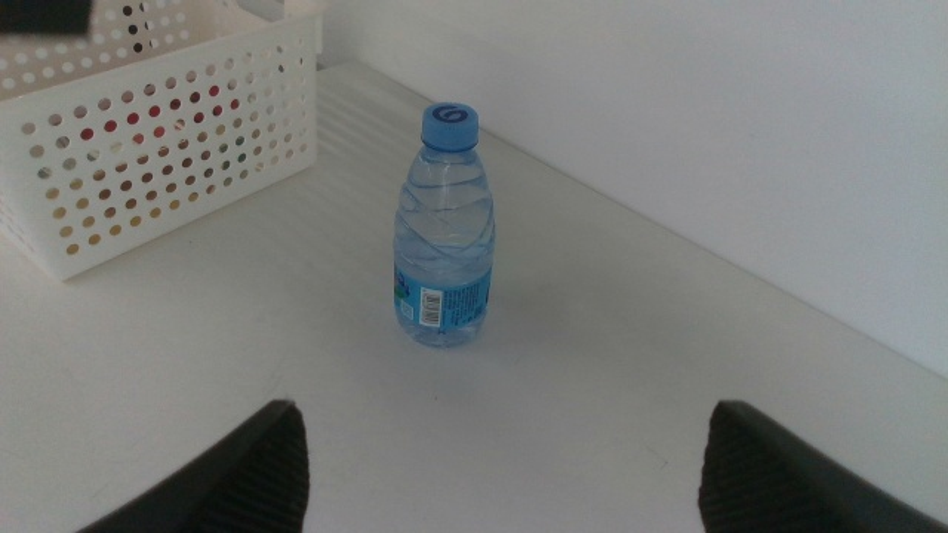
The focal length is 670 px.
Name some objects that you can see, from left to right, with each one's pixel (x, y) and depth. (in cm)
- white plastic basket: [116, 138]; 43.7 cm
- blue plastic water bottle: [445, 228]; 39.8 cm

